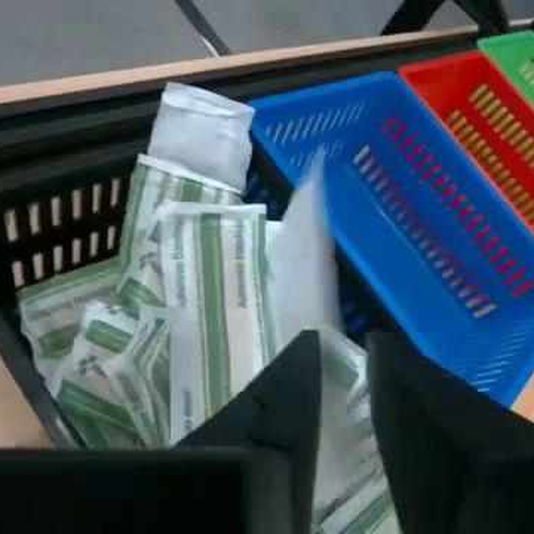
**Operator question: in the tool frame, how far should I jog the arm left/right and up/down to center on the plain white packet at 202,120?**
It's 5 cm to the left and 5 cm up in the gripper's frame.

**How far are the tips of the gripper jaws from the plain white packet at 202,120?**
Around 10 cm, I'd say.

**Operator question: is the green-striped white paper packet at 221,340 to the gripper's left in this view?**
yes

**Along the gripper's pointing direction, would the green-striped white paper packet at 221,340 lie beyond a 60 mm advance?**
no

